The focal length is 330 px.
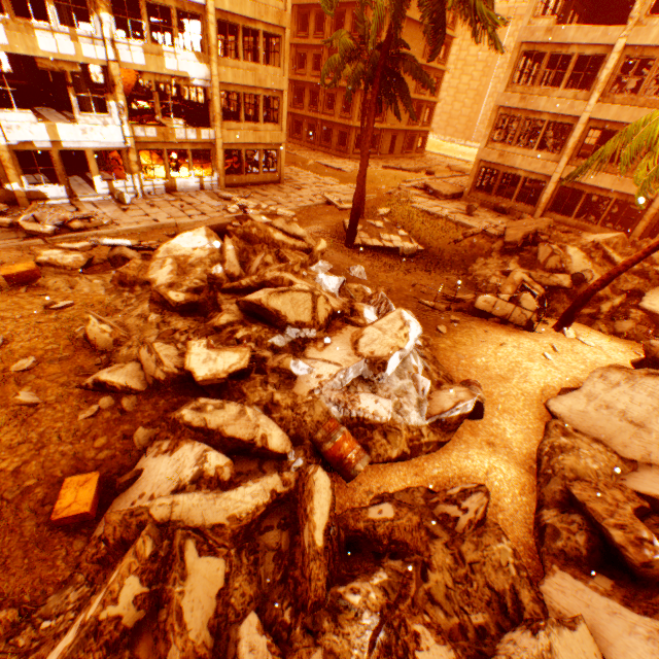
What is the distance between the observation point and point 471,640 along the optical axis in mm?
3848

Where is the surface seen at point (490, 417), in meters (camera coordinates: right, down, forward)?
(3.64, 1.99, 7.44)

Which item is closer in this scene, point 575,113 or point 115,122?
point 115,122

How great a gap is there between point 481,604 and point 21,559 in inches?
218

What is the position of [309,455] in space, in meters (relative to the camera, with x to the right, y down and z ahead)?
(-0.32, 2.00, 5.22)

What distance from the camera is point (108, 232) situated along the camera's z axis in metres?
13.7

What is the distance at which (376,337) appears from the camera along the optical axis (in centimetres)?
695

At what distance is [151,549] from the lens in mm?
3131

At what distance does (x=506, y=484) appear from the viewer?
20.1 feet

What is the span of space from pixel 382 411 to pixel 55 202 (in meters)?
19.0

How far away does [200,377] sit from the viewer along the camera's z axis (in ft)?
18.8

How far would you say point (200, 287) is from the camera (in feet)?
28.0

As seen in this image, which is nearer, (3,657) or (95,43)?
(3,657)

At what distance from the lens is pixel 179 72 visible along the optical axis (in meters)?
16.9

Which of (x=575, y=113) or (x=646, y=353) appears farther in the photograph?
(x=575, y=113)

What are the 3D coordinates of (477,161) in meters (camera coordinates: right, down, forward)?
(9.96, -11.35, 22.22)

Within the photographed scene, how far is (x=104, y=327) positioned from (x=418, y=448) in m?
6.71

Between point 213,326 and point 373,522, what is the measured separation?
4784 millimetres

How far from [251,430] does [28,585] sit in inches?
109

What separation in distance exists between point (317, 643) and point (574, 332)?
12.2 m

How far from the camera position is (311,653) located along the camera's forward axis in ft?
10.4

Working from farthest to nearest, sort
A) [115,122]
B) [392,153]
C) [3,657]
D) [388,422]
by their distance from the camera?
[392,153] → [115,122] → [388,422] → [3,657]

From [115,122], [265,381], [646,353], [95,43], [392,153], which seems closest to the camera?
[265,381]
